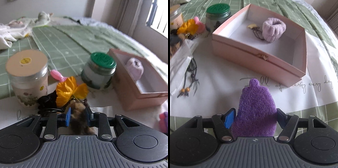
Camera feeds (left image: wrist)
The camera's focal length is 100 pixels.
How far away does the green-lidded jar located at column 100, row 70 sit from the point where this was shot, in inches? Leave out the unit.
8.3
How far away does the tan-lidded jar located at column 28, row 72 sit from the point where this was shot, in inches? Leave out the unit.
5.0
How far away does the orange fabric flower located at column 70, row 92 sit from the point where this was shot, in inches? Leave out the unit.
7.4
